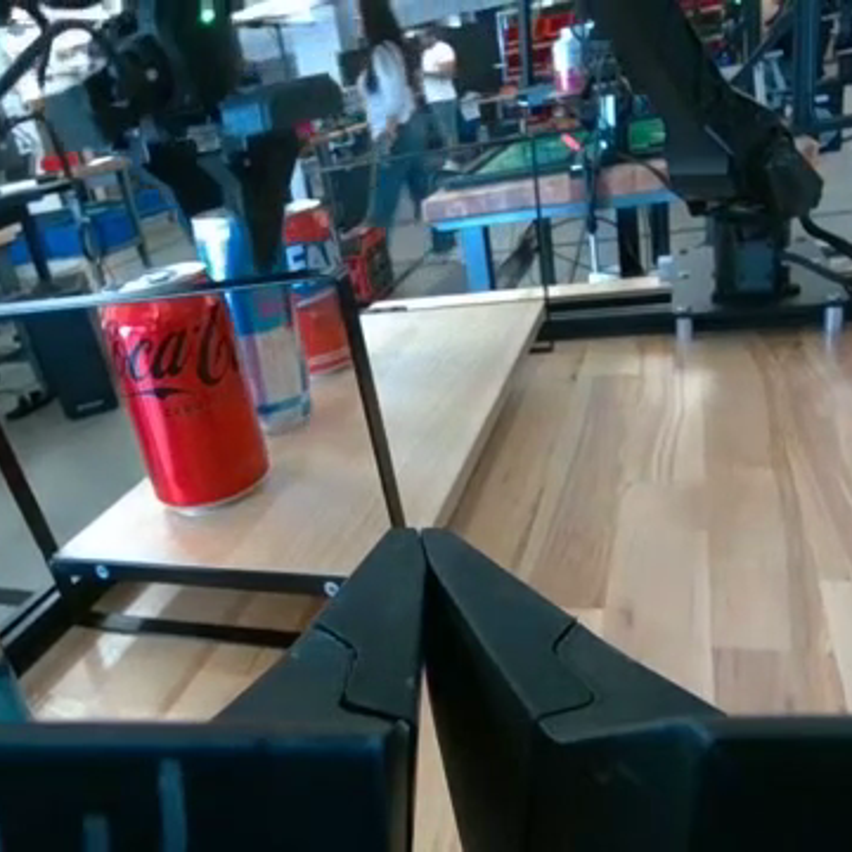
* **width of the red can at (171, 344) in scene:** 6.1 centimeters
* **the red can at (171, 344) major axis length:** 11.2 centimeters
